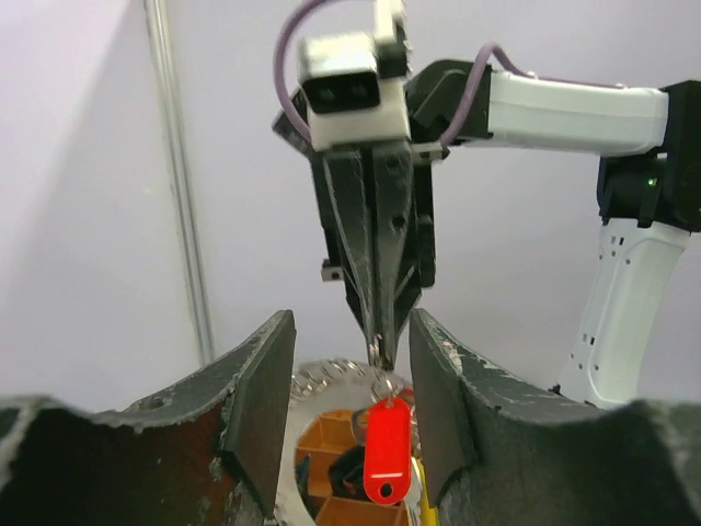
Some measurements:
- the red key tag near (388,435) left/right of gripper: Right
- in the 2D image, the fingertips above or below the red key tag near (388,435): Above
